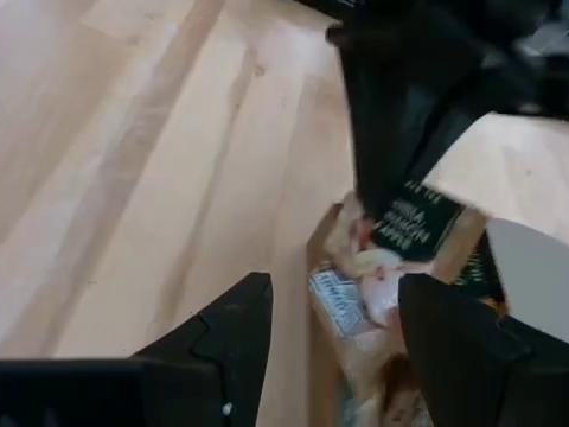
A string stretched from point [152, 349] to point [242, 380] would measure 2 cm.
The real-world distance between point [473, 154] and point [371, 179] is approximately 29 cm.
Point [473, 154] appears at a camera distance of 39 cm.
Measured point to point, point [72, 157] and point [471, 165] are 34 cm apart.
